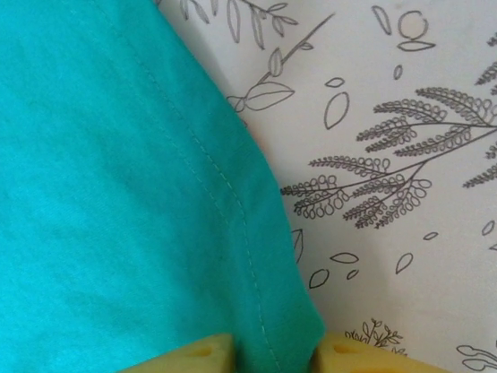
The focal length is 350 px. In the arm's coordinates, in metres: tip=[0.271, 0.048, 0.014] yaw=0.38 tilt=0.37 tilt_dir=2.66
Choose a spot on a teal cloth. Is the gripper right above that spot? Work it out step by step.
Teal cloth: pixel (135, 241)
Spot straight below the gripper: (273, 348)
Offset right in the image ≈ -0.040 m
Offset up in the image ≈ 0.028 m
Image right, in the arm's axes = (cos(yaw), sin(yaw)) = (cos(0.38), sin(0.38)) = (0.929, 0.371)
Image up, in the arm's axes = (-sin(yaw), cos(yaw)) = (-0.371, 0.929)
Move = offset right * image right + offset up * image up = -0.040 * (0.929, 0.371) + 0.028 * (-0.371, 0.929) = (-0.048, 0.011) m
Goal = tip + move = (0.271, 0.048) + (-0.048, 0.011) = (0.223, 0.059) m
Length of the move = sqrt((-0.048)^2 + 0.011^2) = 0.049 m
Lined up (within 0.02 m)? 0.049 >= 0.02, so no
